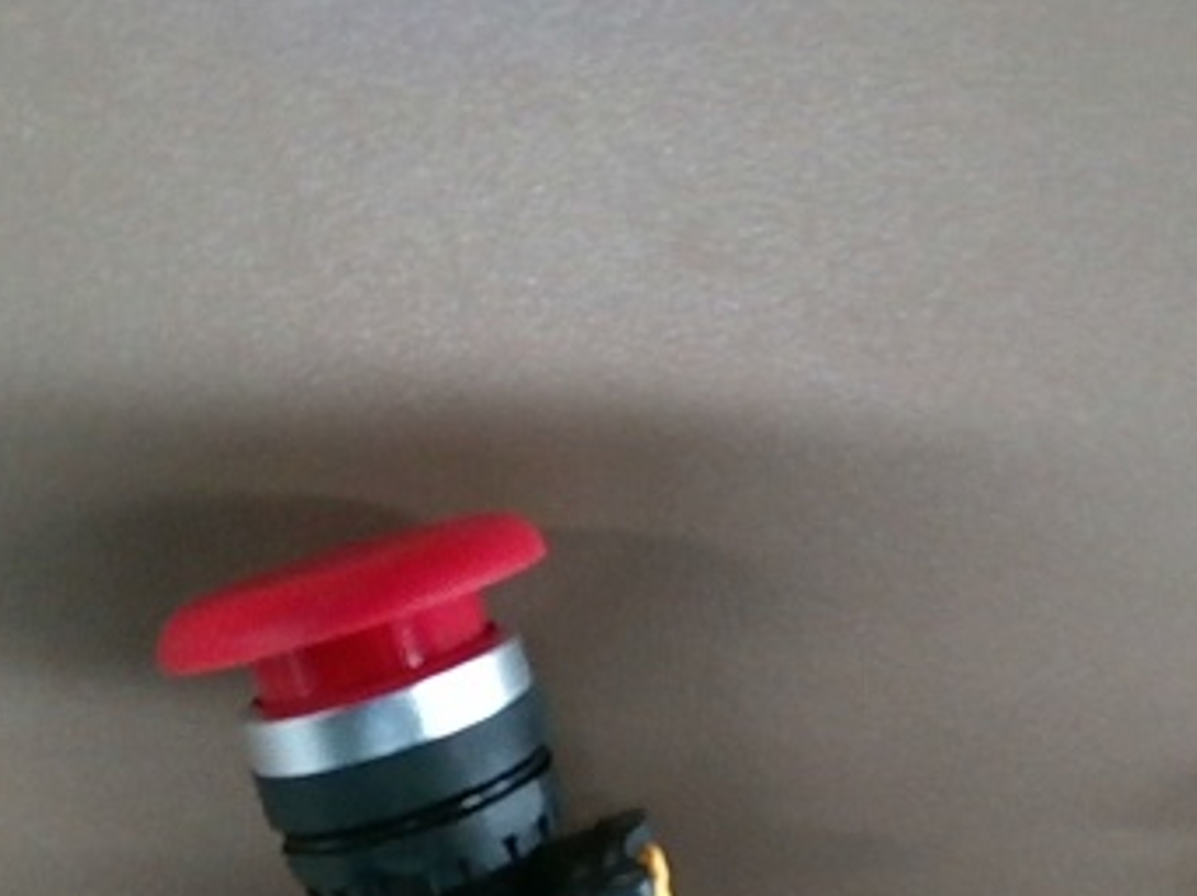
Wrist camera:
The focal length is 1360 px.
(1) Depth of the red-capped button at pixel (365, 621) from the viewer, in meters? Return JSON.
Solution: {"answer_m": 0.127}
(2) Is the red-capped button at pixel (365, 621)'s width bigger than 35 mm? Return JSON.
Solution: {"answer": false}
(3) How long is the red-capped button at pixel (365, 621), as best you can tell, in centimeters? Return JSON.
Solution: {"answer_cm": 3.3}
